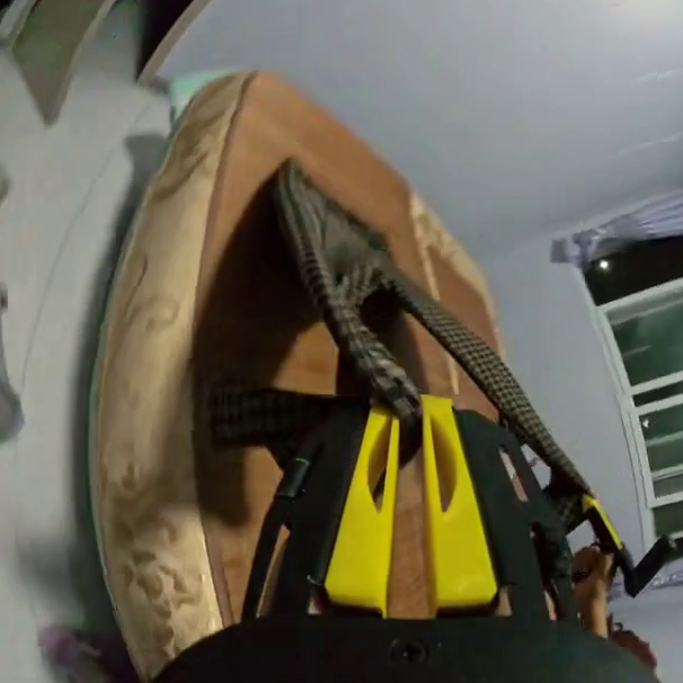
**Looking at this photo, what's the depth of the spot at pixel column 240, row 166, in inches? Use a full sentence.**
The range from the camera to the spot at pixel column 240, row 166 is 28.5 inches.

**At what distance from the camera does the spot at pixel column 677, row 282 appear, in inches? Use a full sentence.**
The estimated depth of the spot at pixel column 677, row 282 from the camera is 70.7 inches.

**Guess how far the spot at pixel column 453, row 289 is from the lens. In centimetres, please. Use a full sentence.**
The camera is separated from the spot at pixel column 453, row 289 by 157.1 centimetres.

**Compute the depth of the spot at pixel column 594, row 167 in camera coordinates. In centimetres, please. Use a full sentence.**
In camera coordinates, the spot at pixel column 594, row 167 has a depth of 187.0 centimetres.

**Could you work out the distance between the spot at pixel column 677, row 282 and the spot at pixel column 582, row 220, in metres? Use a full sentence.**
The actual distance between the spot at pixel column 677, row 282 and the spot at pixel column 582, row 220 is close to 1.110 metres.

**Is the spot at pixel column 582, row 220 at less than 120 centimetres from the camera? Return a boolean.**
False

